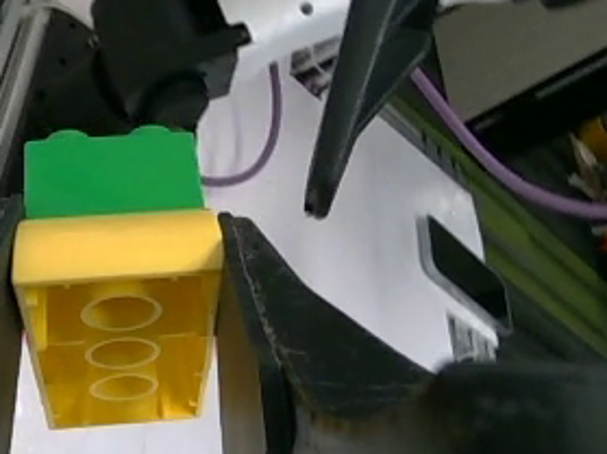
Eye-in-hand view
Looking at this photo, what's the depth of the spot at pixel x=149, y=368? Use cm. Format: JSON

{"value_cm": 15.4}

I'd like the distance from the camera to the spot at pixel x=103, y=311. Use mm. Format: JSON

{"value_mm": 133}

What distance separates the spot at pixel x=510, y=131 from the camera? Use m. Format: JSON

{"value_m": 3.839}

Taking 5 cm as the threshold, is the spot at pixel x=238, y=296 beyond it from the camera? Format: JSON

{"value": true}

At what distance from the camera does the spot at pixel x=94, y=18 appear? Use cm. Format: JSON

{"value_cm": 46.9}

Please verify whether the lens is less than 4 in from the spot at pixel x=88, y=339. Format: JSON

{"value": false}

